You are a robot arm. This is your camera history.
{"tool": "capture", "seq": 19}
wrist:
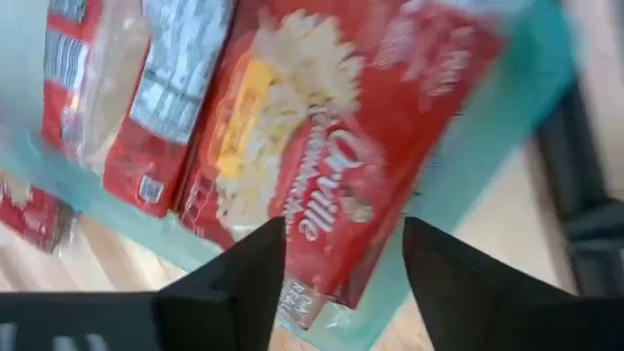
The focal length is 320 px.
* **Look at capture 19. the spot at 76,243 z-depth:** 25.7 centimeters
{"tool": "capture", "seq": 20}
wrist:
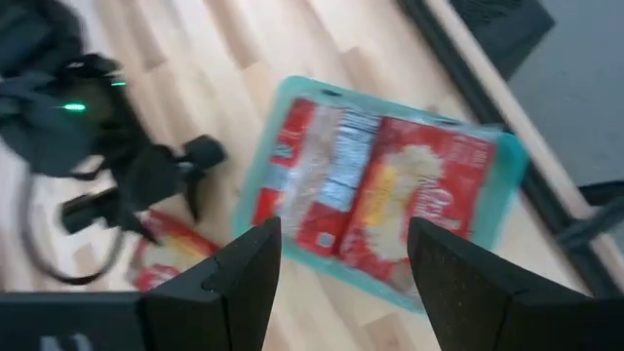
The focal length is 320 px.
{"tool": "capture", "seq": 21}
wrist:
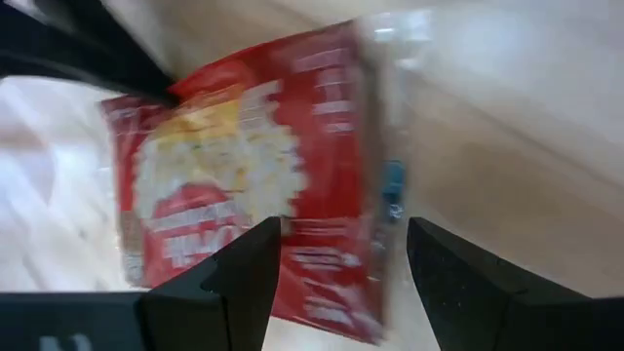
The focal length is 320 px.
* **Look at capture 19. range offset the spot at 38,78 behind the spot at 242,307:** 16.3 centimeters
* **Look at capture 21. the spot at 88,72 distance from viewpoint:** 14.9 centimeters
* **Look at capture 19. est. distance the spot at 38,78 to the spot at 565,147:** 33.9 centimeters
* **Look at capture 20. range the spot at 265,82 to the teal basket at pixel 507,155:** 29.0 centimeters
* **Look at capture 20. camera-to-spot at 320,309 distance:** 35.7 centimeters
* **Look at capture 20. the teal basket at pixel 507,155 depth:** 30.7 centimeters
